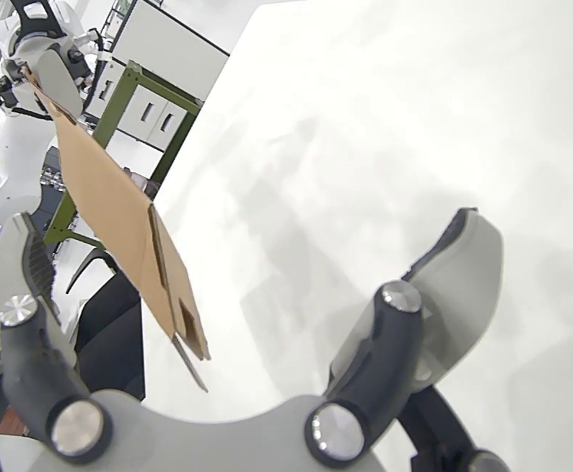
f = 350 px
<question>Depth to the point at <448, 336>, please. Answer in centimeters.</question>
<answer>8.3</answer>
<question>Which of the point at <423, 315> or the point at <566, 11> is the shorter distance from the camera?</question>
<answer>point at <423, 315></answer>
<question>Is the point at <314, 367> out past 50 centimetres from the camera?</question>
<answer>no</answer>
<question>From the camera, how far is the point at <525, 397> (centimeters)?</question>
<answer>17.8</answer>
<question>In this picture, how far from the camera is the point at <144, 17> (centimeters)?</question>
<answer>138.9</answer>
<question>Is the point at <339, 401> nearer than 3 centimetres to the camera or not?</question>
<answer>no</answer>
<question>Give an estimate of the distance between the point at <339, 401> and the point at <566, 11>. Answer in centimeters.</question>
<answer>26.8</answer>
